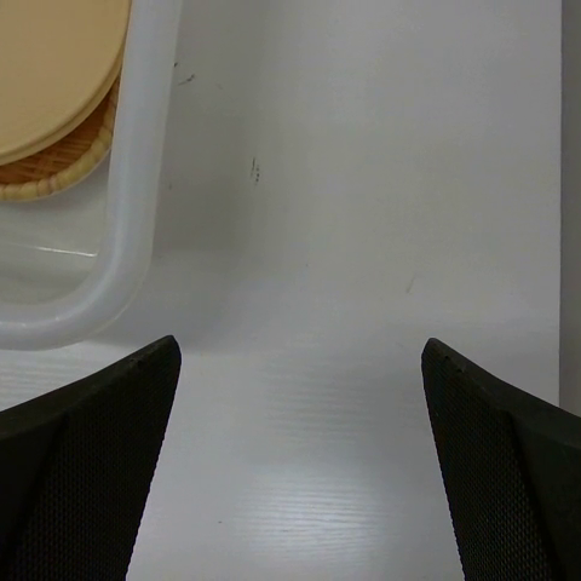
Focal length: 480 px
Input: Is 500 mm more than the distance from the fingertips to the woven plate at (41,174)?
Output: yes
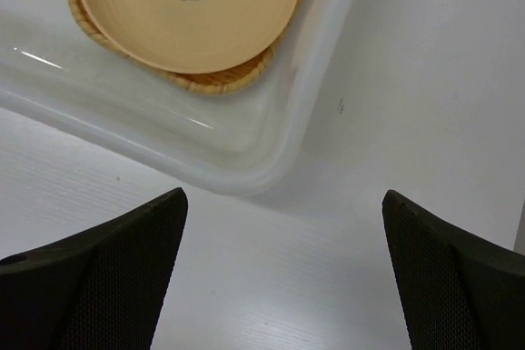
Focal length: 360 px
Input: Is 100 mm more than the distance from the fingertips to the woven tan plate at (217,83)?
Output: no
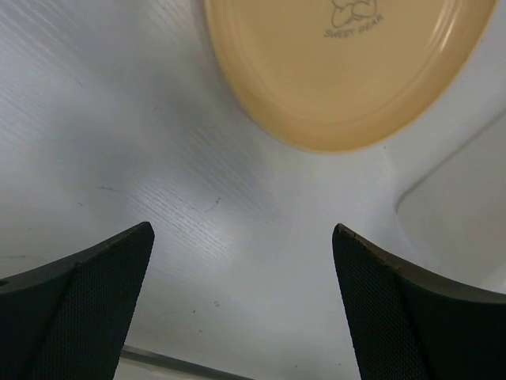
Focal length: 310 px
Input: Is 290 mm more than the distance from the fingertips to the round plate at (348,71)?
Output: yes
